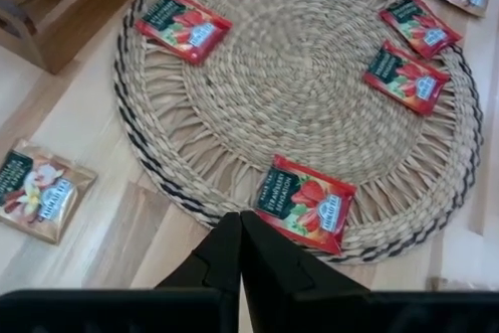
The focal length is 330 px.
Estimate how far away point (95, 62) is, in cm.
30.5
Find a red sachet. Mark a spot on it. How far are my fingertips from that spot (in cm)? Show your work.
Where the fingertips would meet: pixel (242, 229), depth ≈ 11.0 cm
Red sachet: pixel (304, 203), depth ≈ 26.5 cm
Ahead = object depth - fingertip depth = 26.5 - 11.0 = 15.5 cm
Right of the fingertips ≈ 6.5 cm
Down from the fingertips ≈ 0.7 cm
Straight-line distance = √(ahead² + right² + down²) = √(15.5² + 6.5² + 0.7²) = 16.8 cm
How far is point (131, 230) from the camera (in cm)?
25.9
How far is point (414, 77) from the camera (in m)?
0.324
